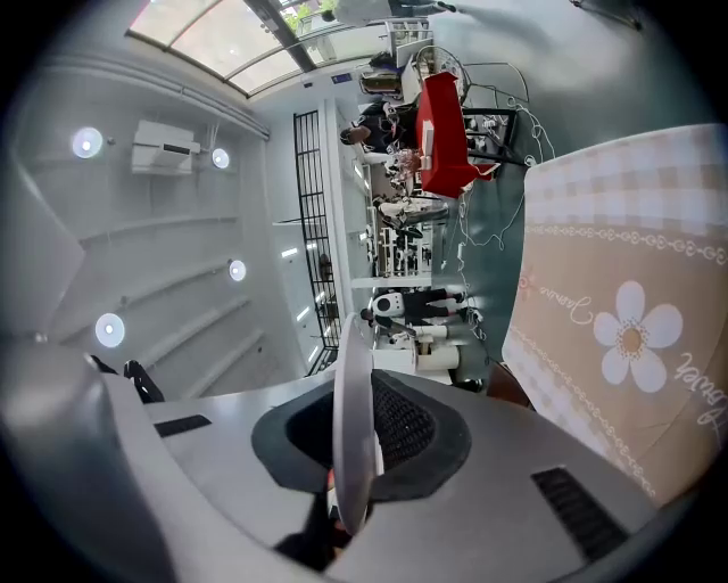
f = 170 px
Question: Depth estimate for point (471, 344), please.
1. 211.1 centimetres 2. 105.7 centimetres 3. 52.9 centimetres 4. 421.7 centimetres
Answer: 1

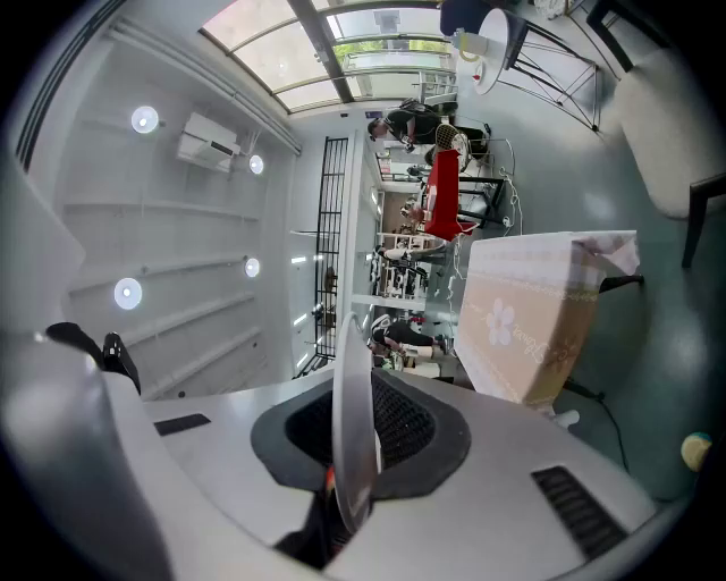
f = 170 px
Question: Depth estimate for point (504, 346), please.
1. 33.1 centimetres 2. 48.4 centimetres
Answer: 2

